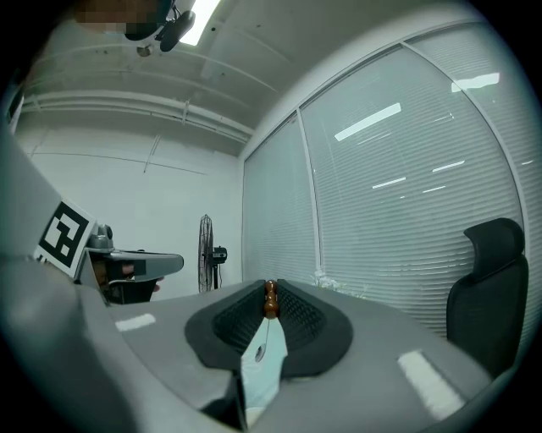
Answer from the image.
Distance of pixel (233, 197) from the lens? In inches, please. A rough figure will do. 72 in from the camera.
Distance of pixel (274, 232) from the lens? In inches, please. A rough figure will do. 44 in from the camera.
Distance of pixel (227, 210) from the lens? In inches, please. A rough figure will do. 69 in from the camera.
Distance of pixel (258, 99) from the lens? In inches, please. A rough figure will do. 69 in from the camera.
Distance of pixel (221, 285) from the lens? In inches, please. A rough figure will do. 56 in from the camera.
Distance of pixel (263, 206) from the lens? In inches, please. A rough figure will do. 51 in from the camera.
